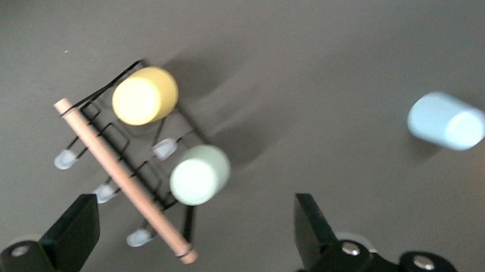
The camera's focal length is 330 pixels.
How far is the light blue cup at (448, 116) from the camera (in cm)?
50.5
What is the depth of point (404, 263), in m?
0.097
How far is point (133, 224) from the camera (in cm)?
58.5
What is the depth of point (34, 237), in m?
0.587
